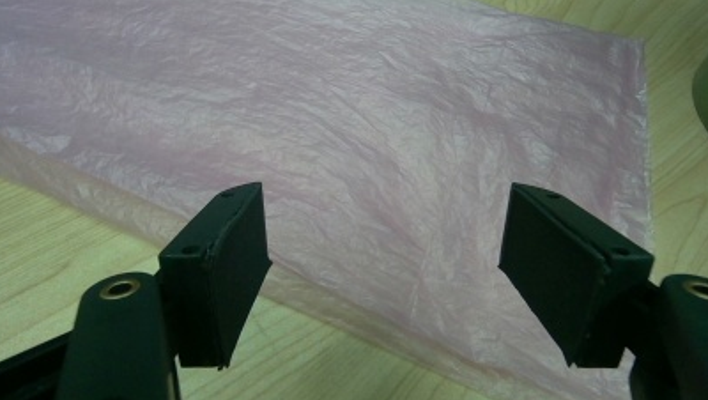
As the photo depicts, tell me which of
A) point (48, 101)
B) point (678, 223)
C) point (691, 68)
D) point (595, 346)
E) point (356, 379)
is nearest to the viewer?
point (595, 346)

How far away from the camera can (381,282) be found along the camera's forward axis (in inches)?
5.74

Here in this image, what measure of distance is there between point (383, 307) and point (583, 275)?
0.258ft

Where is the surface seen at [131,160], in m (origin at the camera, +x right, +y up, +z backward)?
(-0.102, 0.018, -0.176)

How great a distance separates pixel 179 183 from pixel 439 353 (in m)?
0.13

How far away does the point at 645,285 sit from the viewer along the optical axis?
0.07m

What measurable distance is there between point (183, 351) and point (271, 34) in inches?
8.15

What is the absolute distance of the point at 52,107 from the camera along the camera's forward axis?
195mm

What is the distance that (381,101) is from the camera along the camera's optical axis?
20.2 cm

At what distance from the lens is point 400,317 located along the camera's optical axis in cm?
13.8

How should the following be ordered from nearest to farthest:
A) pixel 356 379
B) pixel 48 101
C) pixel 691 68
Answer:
pixel 356 379 → pixel 48 101 → pixel 691 68

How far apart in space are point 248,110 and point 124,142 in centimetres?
6.0

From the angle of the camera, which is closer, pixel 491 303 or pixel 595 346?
pixel 595 346

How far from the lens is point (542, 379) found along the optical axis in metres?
0.13

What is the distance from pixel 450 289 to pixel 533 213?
0.06m

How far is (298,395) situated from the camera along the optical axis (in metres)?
0.12

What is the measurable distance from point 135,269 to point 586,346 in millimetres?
148

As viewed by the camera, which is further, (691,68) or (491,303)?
(691,68)

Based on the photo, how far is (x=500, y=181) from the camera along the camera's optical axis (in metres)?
0.17

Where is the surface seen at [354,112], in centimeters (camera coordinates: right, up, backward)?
(0.0, 4.5, -19.7)

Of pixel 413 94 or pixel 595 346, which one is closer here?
pixel 595 346

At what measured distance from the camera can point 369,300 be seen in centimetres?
14.2

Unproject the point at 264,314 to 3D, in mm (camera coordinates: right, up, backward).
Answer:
(-32, -41, -138)
